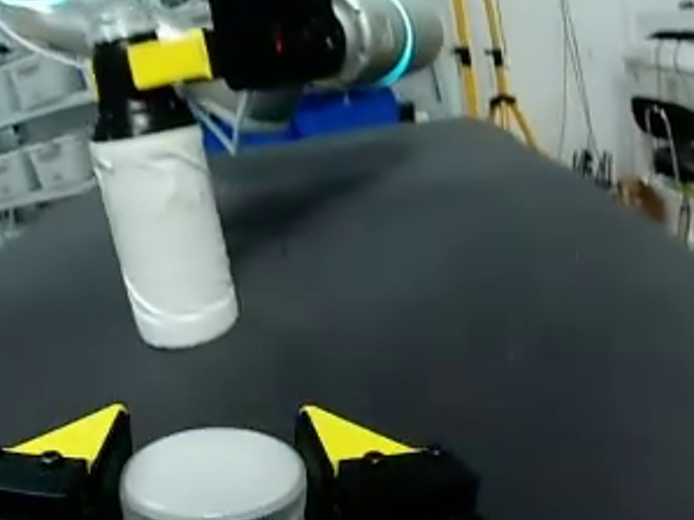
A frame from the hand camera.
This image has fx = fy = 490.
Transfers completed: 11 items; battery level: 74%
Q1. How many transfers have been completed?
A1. 11 items have been transferred so far.

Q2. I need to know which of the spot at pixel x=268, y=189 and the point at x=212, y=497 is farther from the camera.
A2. the spot at pixel x=268, y=189

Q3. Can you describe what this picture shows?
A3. A gripper with yellow-tipped fingers is around a round white-topped object, while another robot arm holds a white cylindrical container over a dark grey table in a workshop or lab.

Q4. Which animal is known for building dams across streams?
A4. Beavers are known for building dams across streams.

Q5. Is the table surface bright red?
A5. No, the table surface is dark grey.

